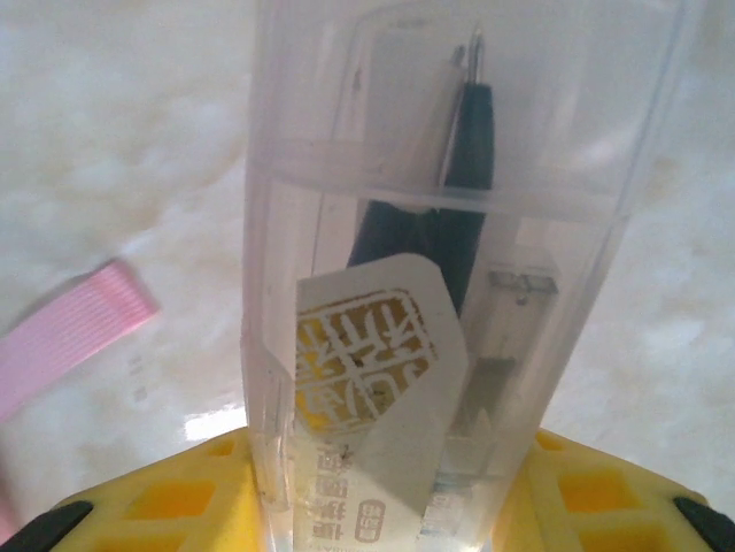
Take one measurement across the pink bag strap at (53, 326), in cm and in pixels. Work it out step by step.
Physical size ≈ 2.9 cm
Endpoints: (39, 306), (80, 364)
Size in pixels = √((80 − 39)² + (364 − 306)²) = 71 px
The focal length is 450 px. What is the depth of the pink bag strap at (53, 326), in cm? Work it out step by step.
Distance = focal length × physical size ÷ size in pixels = 450 × 2.9 ÷ 71 = 18.4 cm
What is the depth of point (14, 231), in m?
0.178
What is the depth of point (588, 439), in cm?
17.2
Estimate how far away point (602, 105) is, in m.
0.141
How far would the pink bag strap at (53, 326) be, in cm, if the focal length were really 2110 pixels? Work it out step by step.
Distance = focal length × physical size ÷ size in pixels = 2110 × 2.9 ÷ 71 = 86.2 cm
